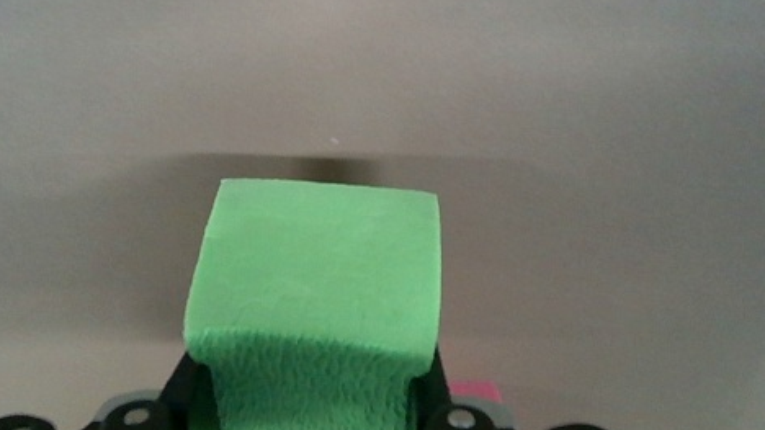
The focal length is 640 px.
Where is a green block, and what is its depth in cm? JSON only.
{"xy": [314, 301], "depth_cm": 13.7}
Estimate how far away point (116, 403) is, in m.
0.12
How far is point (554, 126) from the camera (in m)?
0.21
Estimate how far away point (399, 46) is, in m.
0.20
